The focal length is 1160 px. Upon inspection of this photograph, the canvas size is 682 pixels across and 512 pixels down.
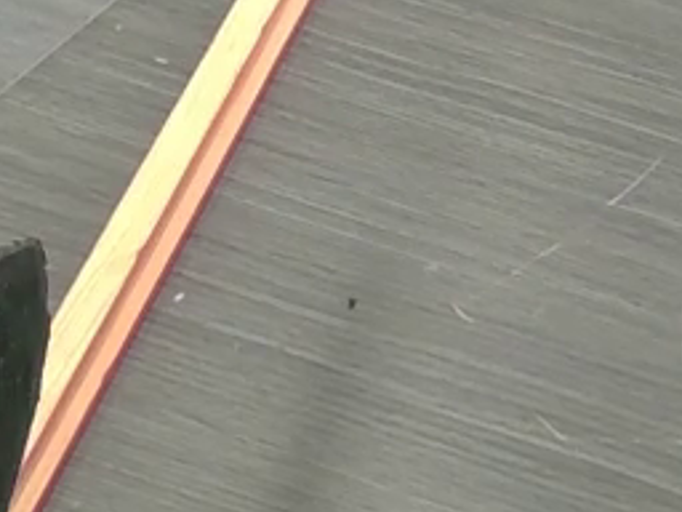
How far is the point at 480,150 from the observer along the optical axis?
16.35 inches

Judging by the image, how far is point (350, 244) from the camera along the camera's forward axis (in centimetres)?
40.2

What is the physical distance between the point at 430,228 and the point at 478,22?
0.086 metres

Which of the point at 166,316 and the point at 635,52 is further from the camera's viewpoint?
the point at 635,52

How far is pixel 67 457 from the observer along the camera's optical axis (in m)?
0.375

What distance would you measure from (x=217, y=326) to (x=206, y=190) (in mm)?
48

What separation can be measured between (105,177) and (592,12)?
0.636 feet

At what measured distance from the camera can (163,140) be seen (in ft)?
1.304

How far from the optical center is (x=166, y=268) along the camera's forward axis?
0.397 m

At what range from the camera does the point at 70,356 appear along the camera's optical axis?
0.375 m

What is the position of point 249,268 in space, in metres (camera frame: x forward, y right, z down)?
(0.398, -0.031, 0.003)

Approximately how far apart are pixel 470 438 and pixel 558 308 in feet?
0.180

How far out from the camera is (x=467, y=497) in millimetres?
375

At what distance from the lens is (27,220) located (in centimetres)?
40.2

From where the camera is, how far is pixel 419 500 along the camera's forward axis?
0.375 meters

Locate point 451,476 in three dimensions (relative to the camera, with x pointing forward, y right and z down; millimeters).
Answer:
(377, 36, 70)

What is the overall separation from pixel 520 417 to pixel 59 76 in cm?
20.4

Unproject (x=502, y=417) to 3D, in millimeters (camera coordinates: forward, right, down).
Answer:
(384, 53, 52)

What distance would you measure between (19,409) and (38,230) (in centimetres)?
26.5
